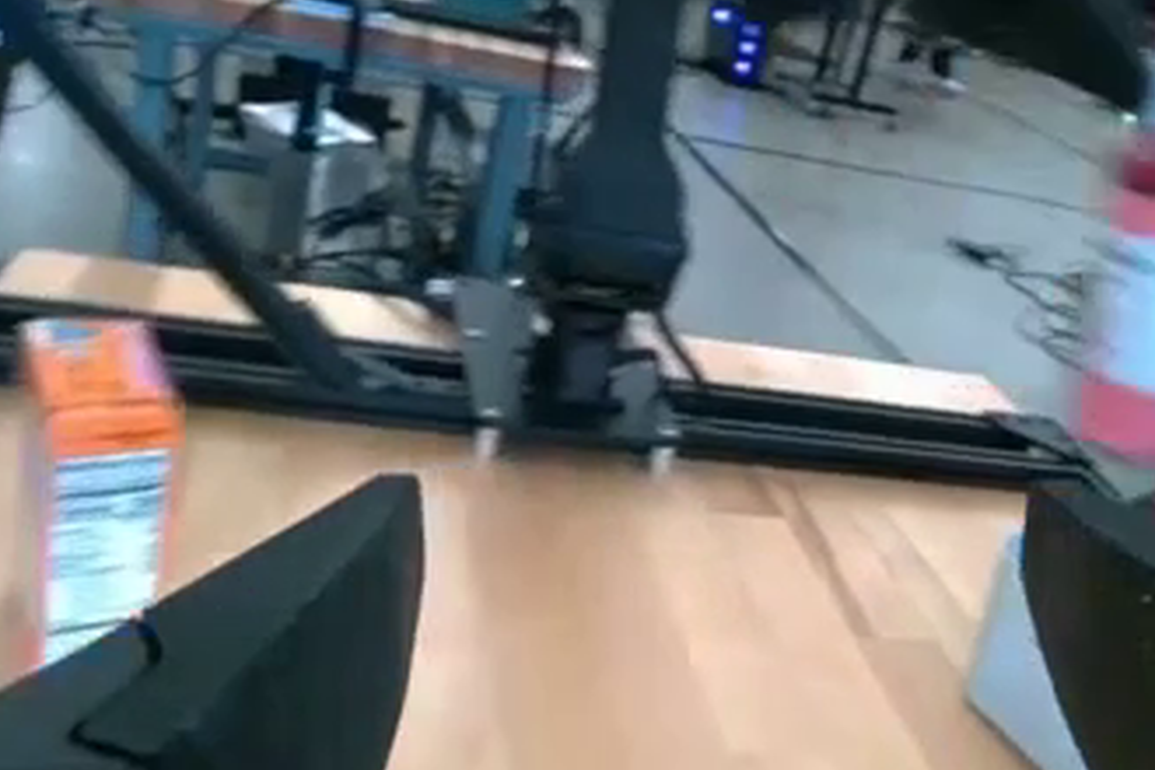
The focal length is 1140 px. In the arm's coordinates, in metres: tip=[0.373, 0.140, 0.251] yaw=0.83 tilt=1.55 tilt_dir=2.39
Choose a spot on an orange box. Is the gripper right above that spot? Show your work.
Orange box: at (110, 411)
Spot straight below the gripper: below the picture
Error right in the picture ≈ -0.159 m
Error up in the picture ≈ 0.250 m
Picture right, in the arm's axes = (cos(yaw), sin(yaw)) = (cos(0.83), sin(0.83)) = (0.675, 0.738)
Picture up, in the arm's axes = (-sin(yaw), cos(yaw)) = (-0.738, 0.675)
Move = error right * picture right + error up * picture up = -0.159 * (0.675, 0.738) + 0.250 * (-0.738, 0.675) = (-0.292, 0.051) m
New position = tip + move = (0.373, 0.140) + (-0.292, 0.051) = (0.081, 0.191) m
Distance to move = sqrt((-0.292)^2 + 0.051^2) = 0.296 m
Lined up (within 0.02 m)? 0.296 >= 0.02, so no
